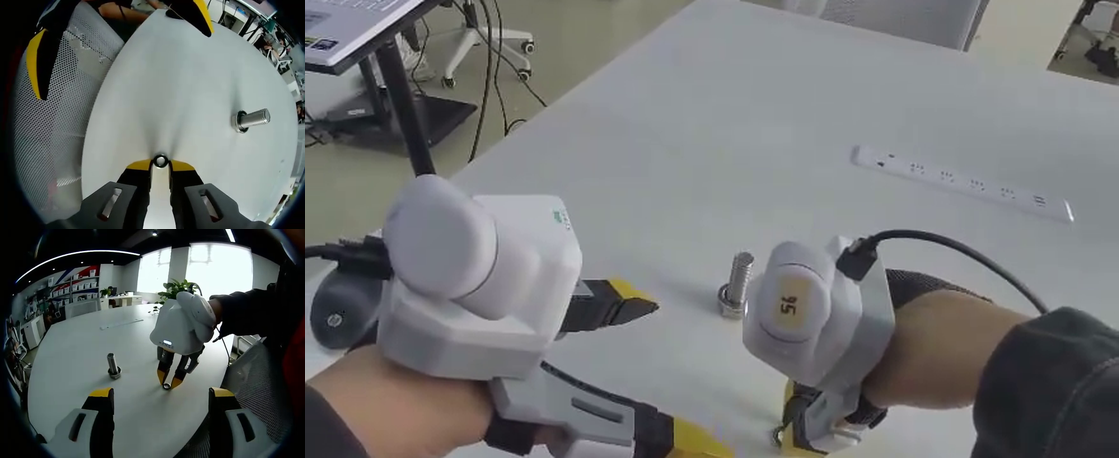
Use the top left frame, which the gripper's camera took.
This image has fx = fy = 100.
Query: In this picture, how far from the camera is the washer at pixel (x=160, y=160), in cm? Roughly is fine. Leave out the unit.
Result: 12
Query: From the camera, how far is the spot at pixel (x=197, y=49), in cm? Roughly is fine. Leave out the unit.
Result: 16
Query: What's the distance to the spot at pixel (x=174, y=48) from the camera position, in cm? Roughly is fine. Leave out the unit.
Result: 16
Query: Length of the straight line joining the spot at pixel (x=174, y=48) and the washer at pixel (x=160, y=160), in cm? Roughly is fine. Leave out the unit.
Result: 19
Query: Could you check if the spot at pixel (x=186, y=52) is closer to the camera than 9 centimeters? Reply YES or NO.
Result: NO
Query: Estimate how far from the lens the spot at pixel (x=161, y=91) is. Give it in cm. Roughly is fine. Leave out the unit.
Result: 14
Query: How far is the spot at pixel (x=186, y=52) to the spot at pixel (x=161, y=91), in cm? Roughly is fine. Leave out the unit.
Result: 10
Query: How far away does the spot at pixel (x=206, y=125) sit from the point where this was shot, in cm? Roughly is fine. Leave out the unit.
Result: 13
